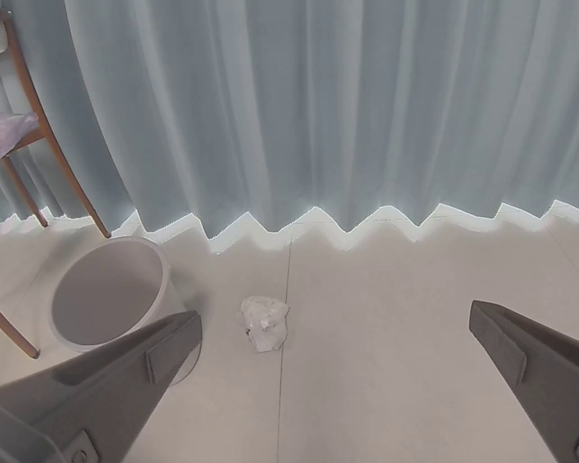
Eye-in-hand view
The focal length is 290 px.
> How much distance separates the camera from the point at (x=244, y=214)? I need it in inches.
34.0
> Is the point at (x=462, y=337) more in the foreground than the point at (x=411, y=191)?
Yes.
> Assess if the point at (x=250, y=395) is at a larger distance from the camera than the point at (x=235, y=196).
No.
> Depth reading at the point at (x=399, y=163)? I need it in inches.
25.7
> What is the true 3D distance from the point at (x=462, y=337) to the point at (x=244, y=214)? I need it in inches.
25.4
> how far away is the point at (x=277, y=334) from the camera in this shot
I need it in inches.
23.6
